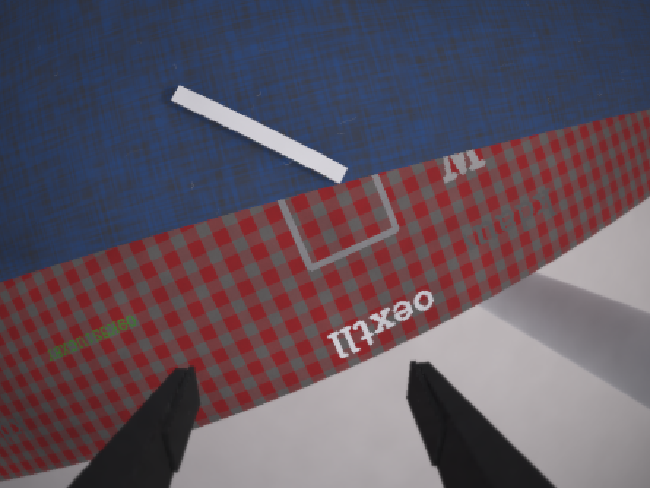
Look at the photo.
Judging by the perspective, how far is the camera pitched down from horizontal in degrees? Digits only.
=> 78
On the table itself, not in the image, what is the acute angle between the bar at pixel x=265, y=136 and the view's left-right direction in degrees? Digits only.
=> 27
